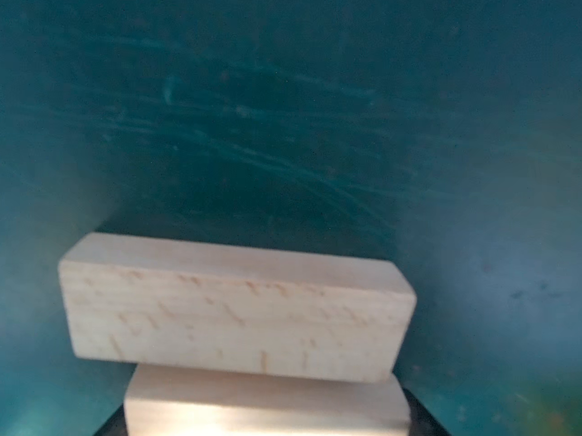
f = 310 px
How long do you think the plank at (171,303) is? (Unit: inches)
2.9
How much distance separates the camera from the plank at (171,303)? (Unit: inches)
2.6
